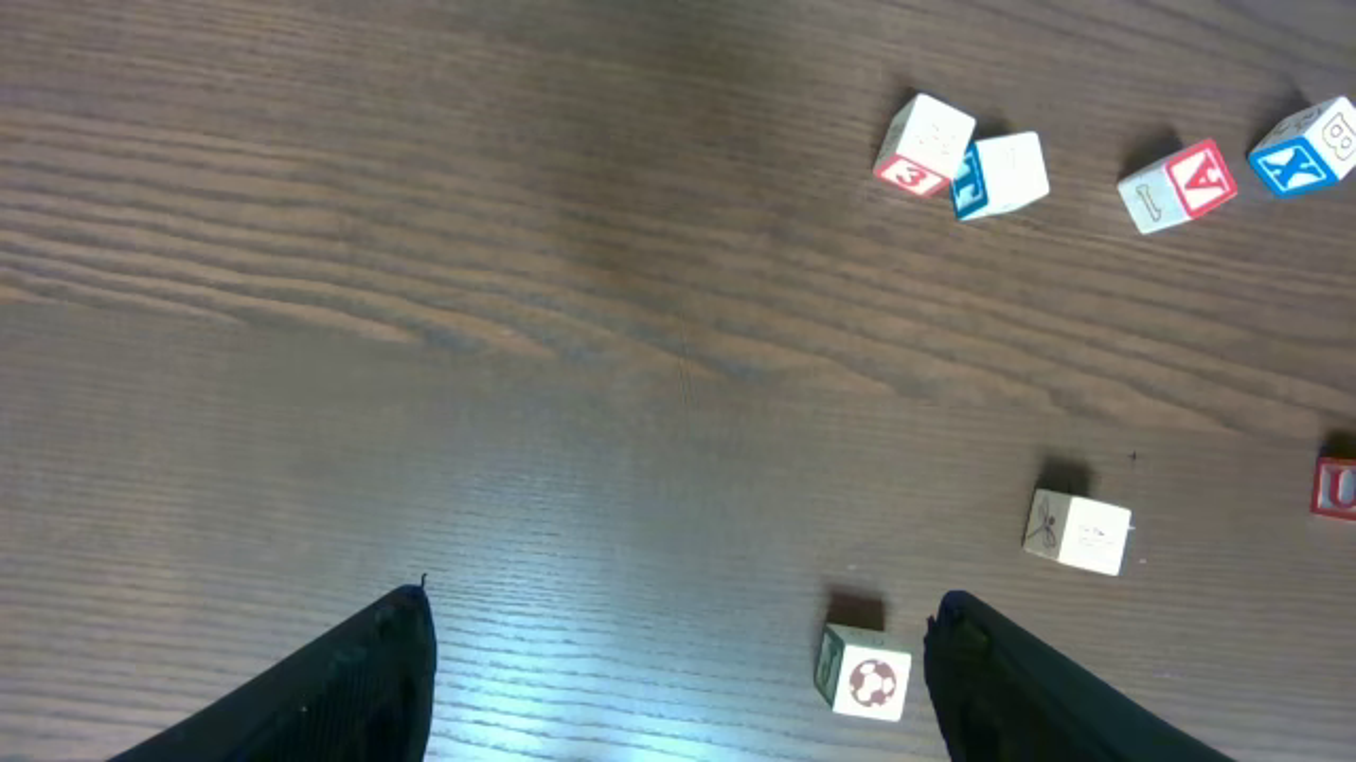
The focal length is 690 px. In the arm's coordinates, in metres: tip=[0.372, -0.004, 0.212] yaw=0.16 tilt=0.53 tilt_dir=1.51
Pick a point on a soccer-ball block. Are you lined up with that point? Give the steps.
Soccer-ball block: at (863, 659)
Spot straight below the gripper: (617, 485)
Error right in the image ≈ 0.103 m
Error up in the image ≈ -0.069 m
Image right, in the arm's axes = (cos(yaw), sin(yaw)) = (cos(0.16), sin(0.16)) = (0.987, 0.159)
Image up, in the arm's axes = (-sin(yaw), cos(yaw)) = (-0.159, 0.987)
Move = error right * image right + error up * image up = 0.103 * (0.987, 0.159) + (-0.069) * (-0.159, 0.987) = (0.113, -0.052) m
New position = tip + move = (0.372, -0.004) + (0.113, -0.052) = (0.485, -0.056) m
Distance to move = sqrt(0.113^2 + (-0.052)^2) = 0.124 m
Lined up (within 0.02 m)? 0.124 >= 0.02, so no
